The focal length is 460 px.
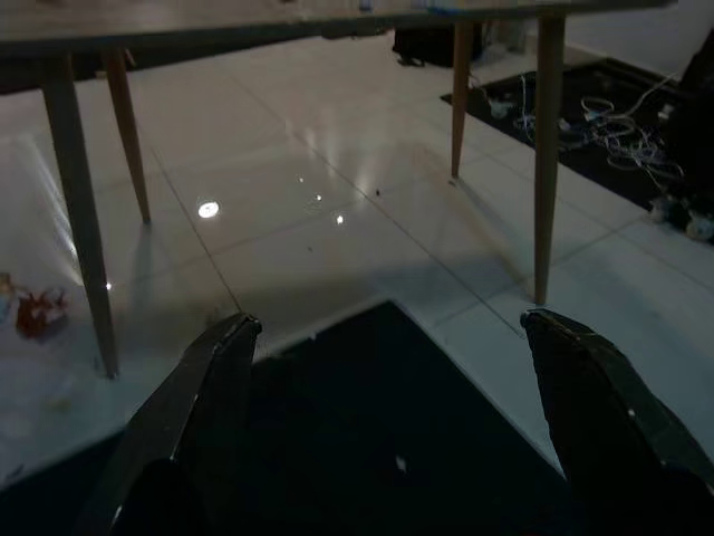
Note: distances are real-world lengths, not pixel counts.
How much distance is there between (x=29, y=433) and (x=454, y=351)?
899 mm

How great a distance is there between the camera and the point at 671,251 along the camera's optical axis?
1316 millimetres

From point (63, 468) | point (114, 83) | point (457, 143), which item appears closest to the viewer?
point (63, 468)

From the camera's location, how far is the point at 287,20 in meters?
0.611

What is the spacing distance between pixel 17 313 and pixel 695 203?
1.868 m

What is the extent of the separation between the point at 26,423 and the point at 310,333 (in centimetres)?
60.5

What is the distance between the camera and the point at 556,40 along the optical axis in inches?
32.44

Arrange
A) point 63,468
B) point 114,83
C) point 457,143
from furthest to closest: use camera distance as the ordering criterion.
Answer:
point 457,143
point 114,83
point 63,468

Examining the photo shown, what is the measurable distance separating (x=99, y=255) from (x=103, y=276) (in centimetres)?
4.7

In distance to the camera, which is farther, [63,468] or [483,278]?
[483,278]

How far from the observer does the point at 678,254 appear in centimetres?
130.8

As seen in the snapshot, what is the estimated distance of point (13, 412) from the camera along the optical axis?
938 millimetres

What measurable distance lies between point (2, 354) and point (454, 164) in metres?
1.376

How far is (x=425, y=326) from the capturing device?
1.104 m

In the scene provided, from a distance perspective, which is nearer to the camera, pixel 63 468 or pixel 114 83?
pixel 63 468

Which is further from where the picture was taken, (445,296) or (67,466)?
(445,296)

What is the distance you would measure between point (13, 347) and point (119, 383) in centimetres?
30.3

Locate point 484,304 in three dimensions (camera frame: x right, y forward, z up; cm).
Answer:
(31.2, 116.0, -9.9)

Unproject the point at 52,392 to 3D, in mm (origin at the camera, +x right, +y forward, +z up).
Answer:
(-663, 972, -273)

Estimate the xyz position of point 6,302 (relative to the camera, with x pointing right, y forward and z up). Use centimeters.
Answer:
(-89.0, 113.4, -9.2)

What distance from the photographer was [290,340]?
107.1 centimetres

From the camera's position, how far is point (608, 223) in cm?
141.6

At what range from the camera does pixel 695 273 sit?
4.106 ft
